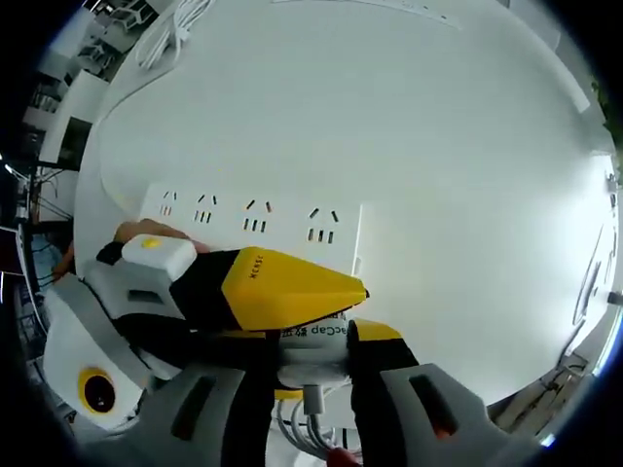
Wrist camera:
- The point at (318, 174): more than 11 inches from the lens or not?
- no
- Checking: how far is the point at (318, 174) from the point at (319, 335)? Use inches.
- around 4.6 inches
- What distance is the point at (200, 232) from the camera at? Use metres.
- around 0.138 metres
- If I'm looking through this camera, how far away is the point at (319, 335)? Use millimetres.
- around 85 millimetres
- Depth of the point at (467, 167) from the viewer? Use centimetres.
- around 14.2 centimetres
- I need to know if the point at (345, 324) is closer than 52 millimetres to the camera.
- no
